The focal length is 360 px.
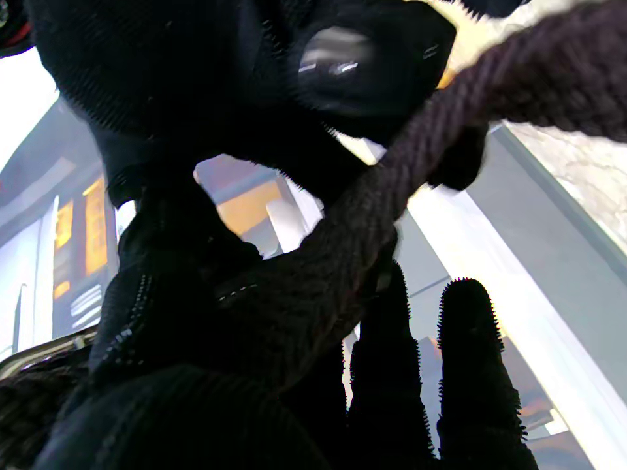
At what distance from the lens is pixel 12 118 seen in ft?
3.34

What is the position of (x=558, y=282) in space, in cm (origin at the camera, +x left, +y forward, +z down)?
(-25.7, 37.4, 5.0)

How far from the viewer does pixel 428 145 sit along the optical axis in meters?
0.09

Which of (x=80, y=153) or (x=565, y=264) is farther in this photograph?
(x=80, y=153)

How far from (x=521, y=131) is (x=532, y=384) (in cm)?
27.7

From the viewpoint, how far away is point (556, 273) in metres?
0.38

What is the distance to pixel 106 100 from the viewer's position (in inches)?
4.19

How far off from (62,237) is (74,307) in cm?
20.5

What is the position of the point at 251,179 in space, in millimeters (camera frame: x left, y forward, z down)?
(103, 592, -91)

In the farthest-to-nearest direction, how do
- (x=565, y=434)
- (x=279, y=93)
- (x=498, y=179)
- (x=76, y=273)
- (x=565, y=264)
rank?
(x=76, y=273) > (x=498, y=179) > (x=565, y=264) > (x=565, y=434) > (x=279, y=93)

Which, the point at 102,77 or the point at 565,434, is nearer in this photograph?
the point at 102,77

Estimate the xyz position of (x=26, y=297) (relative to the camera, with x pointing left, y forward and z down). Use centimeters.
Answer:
(62.5, 76.1, 13.8)

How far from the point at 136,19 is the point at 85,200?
0.84 meters

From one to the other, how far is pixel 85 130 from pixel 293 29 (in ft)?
3.28

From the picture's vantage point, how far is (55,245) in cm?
79.0

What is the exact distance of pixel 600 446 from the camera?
31.3cm

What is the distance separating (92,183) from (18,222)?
288mm

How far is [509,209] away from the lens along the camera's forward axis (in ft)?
1.37

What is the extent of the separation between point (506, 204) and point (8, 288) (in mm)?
1024

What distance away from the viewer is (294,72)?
0.11 metres

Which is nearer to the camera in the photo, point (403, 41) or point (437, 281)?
point (403, 41)

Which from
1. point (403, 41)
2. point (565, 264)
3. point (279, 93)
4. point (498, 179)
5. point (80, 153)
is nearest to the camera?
point (403, 41)

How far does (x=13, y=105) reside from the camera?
3.260ft
